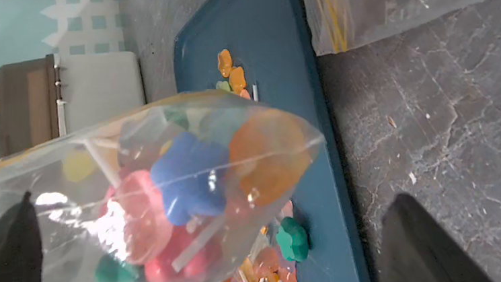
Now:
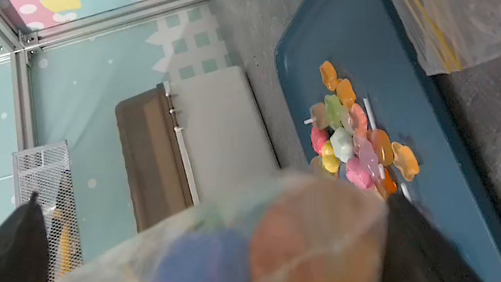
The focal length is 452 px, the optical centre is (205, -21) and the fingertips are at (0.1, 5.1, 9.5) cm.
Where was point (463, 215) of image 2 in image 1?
[321, 190]
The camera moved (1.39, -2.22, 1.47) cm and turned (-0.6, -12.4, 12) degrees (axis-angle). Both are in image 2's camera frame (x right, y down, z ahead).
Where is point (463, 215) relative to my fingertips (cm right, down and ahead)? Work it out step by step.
Same point in image 1: (321, 190)
Lens distortion: small
Without the rotation = (321, 190) rotated by (0.6, 12.4, -12) degrees = (478, 162)
Parallax in y = 162 - 215 = -53 px
Pixels from centre = 162 - (-21) = 183 px
Depth = (focal length * move down - pixels from centre * move ahead) / parallax = (452 * (-2.22) - 183 * 1.47) / (-53) = (-1003.44 - 269.01) / (-53) = -1272.45 / (-53) = 24.0 cm
Right of the camera ~ 13.7 cm
Down from the camera ~ 11.7 cm
Offset = (right, down, depth) - fingertips = (13.7, 11.7, 24.0) - (0.1, 5.1, 9.5) = (13.6, 6.6, 14.5) cm
Is that point where the fingertips would close? no
